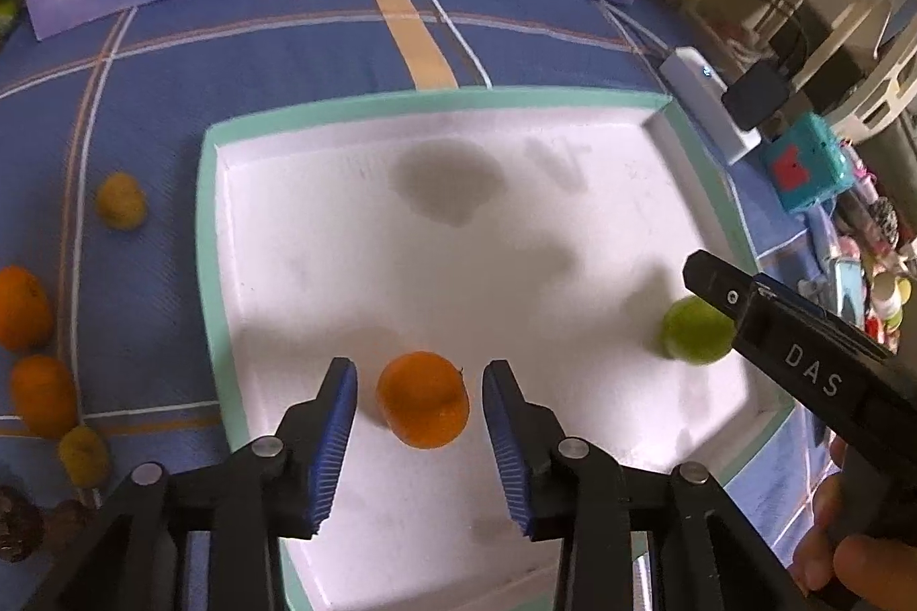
Query: Coming at the green fruit at pixel x=697, y=334 from the side opposite the tangerine at pixel x=421, y=392: is that the right or left in the camera image?
Result: Right
Query: Horizontally in the camera view, the space between the green fruit at pixel x=697, y=334 and the tangerine at pixel x=421, y=392 lies on which side of the tangerine at pixel x=421, y=392, left or right?
Result: Right
